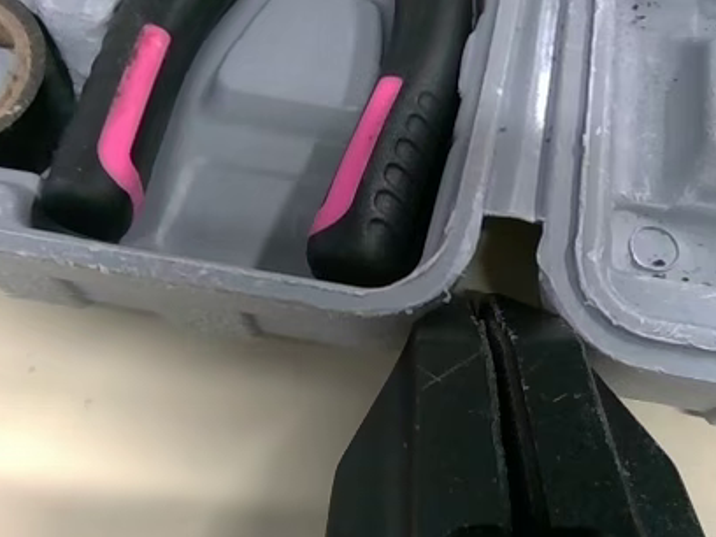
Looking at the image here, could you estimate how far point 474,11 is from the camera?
0.365 ft

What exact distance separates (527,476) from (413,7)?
3.13 inches

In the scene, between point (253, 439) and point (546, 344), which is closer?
point (546, 344)

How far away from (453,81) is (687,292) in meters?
0.05

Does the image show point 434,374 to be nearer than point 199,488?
Yes

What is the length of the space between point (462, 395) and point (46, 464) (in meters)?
0.07

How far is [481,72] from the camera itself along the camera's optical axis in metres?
0.10

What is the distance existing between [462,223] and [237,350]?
1.53 inches

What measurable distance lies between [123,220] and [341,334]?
3.7 centimetres

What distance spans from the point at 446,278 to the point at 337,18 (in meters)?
0.06

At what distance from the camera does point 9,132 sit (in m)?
0.10

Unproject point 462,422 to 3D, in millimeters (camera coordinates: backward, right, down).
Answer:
(-63, 10, 14)

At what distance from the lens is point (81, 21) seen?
115 mm

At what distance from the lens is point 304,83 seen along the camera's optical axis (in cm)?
11.4

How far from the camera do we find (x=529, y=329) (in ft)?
0.26

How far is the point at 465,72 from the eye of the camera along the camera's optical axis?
0.331 ft

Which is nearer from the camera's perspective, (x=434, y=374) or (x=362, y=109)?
(x=434, y=374)

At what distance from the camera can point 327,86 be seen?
11.3 cm

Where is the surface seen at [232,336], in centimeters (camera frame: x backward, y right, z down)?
(-10.0, -1.8, 1.0)

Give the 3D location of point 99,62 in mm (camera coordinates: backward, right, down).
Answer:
(-106, -39, -31)

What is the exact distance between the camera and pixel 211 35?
120 millimetres
